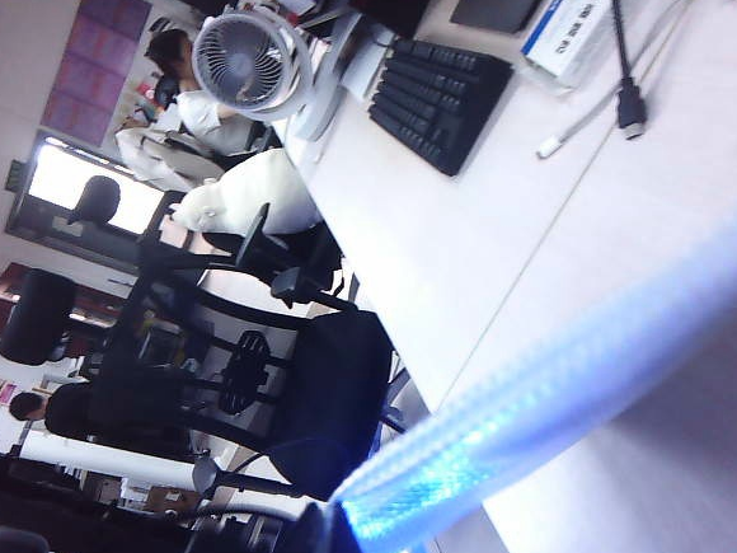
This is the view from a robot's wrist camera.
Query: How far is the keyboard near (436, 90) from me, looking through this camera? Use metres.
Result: about 0.720 metres
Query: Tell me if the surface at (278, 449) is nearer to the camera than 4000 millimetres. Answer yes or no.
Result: yes
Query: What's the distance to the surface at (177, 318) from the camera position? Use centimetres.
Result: about 187.8 centimetres
